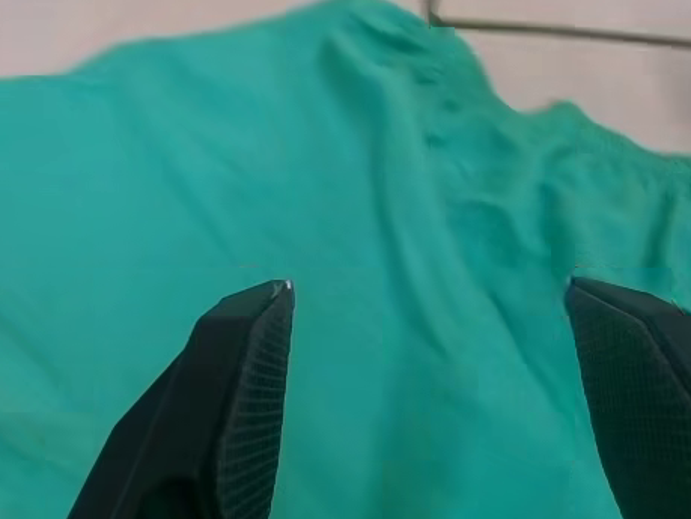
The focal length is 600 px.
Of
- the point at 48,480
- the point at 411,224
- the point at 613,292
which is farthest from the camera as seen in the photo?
the point at 411,224

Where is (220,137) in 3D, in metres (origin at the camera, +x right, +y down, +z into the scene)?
(-0.051, -0.050, 0.247)

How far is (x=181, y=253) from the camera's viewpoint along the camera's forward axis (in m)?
0.21

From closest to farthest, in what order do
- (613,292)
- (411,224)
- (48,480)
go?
1. (613,292)
2. (48,480)
3. (411,224)

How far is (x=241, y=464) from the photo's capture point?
7.1 cm

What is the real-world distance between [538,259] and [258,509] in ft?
0.54

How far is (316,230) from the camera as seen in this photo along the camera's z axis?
0.697ft

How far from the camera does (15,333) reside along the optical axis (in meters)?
0.18

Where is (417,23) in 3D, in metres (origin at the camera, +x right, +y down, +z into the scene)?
(0.037, -0.120, 0.297)

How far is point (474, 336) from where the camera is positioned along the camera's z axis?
188mm

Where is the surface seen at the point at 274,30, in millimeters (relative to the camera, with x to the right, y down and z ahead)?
(-35, -115, 298)

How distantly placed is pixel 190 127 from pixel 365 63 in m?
0.09

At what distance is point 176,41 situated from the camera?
0.30 m

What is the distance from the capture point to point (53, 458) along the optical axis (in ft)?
0.51

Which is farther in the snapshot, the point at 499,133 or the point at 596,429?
the point at 499,133

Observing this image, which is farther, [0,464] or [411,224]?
[411,224]

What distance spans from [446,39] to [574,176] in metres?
0.10

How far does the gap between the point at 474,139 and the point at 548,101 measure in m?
0.08

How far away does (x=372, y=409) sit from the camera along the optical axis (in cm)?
17.0

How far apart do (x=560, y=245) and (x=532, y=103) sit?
0.12m

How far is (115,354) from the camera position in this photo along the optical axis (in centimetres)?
18.0

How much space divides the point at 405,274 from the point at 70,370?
0.11m

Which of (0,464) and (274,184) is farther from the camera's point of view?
(274,184)
